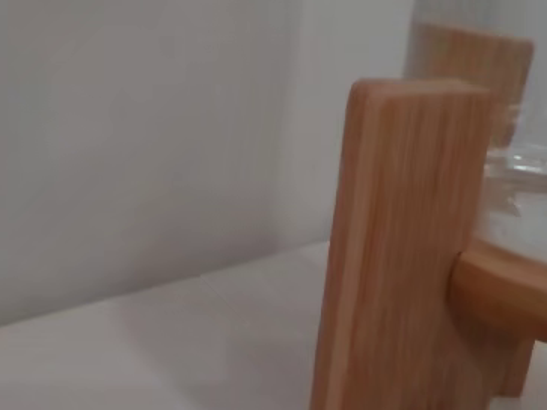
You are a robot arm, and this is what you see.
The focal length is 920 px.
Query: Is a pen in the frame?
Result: no
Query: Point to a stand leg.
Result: (395,309)
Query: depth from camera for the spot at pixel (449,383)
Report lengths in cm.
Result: As far as I can tell, the spot at pixel (449,383) is 23.8 cm from the camera.
